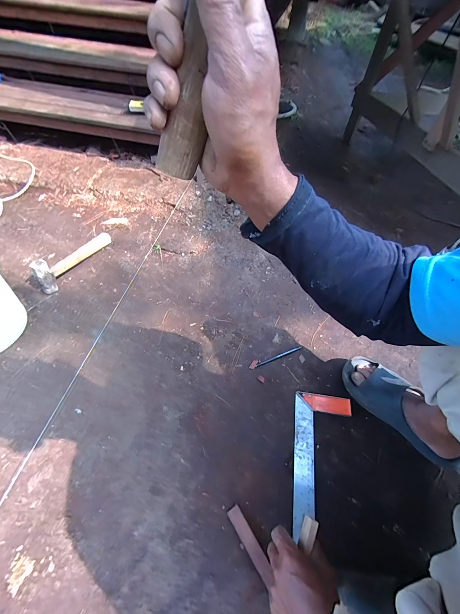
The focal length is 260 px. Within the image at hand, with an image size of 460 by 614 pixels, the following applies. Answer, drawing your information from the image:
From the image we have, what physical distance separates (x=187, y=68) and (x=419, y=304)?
274 mm

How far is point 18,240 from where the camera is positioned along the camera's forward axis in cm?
88.7

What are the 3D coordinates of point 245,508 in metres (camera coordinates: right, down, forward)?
(0.030, 0.386, 0.498)

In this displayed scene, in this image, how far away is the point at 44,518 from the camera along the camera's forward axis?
0.475m

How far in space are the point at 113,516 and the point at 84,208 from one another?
978mm

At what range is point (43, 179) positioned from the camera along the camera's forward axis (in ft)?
3.308

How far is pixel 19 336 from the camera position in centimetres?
69.2

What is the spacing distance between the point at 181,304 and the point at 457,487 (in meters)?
0.739

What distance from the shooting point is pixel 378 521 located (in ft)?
1.586

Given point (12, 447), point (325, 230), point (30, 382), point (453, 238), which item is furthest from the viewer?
point (453, 238)

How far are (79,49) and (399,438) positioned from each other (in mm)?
1789

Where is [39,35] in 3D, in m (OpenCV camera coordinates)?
(-0.833, -1.185, 1.136)

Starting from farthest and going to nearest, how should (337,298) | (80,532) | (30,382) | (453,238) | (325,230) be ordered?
1. (453,238)
2. (30,382)
3. (80,532)
4. (337,298)
5. (325,230)

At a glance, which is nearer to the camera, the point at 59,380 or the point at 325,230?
the point at 325,230

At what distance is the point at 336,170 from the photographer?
4.037ft

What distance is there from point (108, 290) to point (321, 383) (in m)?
0.662

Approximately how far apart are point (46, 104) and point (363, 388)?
1452 mm

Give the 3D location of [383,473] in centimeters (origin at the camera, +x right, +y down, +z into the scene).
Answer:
(31.7, 34.1, 53.5)

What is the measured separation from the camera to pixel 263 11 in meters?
0.165

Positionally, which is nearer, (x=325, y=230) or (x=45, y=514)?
(x=325, y=230)

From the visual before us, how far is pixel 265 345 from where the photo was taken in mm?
704

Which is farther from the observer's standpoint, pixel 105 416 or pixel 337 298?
pixel 105 416

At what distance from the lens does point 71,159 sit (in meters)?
1.090
